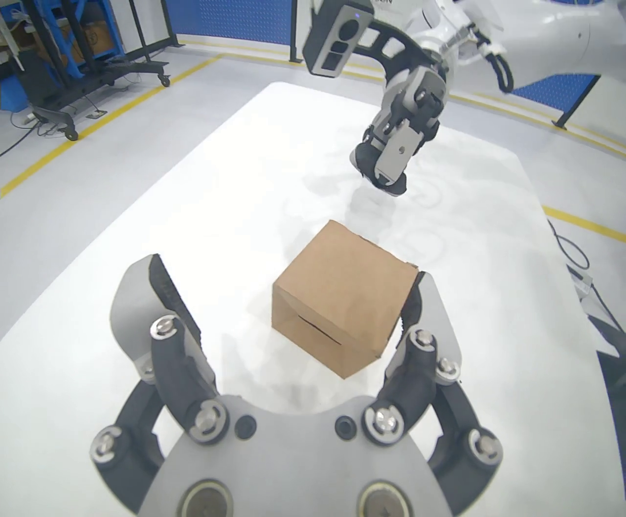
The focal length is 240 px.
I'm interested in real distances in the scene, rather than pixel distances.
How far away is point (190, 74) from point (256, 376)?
292.9cm

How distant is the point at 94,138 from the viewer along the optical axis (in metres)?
1.456

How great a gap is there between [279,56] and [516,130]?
8.473 feet

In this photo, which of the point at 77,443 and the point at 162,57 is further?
the point at 162,57

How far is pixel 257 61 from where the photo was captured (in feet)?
8.158

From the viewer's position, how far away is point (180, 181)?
0.322 meters

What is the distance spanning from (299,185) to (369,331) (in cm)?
25.8

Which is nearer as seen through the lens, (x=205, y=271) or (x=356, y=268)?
(x=356, y=268)

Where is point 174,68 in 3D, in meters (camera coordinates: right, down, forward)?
(-1.274, -1.981, 2.256)

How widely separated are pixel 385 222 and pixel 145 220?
1.011ft

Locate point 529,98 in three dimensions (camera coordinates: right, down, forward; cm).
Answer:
(229.9, -163.6, 210.2)

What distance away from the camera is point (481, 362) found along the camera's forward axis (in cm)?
22.3

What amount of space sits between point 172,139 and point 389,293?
179.4 cm

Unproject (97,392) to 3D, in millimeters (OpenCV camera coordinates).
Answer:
(-160, 102, 173)

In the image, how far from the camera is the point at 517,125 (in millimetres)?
2116

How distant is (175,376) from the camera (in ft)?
0.202

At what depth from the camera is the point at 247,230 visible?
11.28 inches

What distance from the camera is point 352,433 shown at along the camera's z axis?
56 millimetres

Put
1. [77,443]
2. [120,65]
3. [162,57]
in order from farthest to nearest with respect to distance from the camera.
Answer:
[162,57]
[120,65]
[77,443]

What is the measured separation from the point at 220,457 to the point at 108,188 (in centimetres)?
157.4

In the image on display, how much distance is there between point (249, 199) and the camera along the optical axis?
318mm

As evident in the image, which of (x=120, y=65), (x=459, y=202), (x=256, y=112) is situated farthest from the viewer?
(x=120, y=65)
